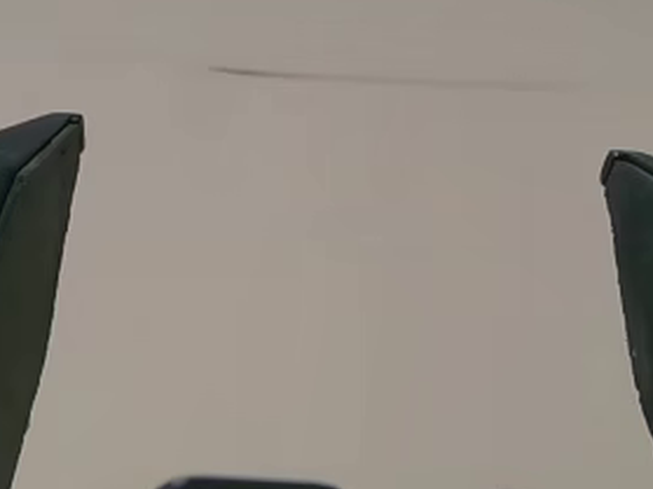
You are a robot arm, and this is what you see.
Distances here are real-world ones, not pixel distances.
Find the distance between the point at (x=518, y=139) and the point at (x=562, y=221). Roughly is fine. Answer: 57mm
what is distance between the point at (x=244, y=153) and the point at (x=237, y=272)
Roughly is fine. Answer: 78mm
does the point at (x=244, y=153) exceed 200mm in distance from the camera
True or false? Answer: true
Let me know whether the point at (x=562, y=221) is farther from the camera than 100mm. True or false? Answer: true
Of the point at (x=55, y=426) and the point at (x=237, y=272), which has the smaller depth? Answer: the point at (x=55, y=426)
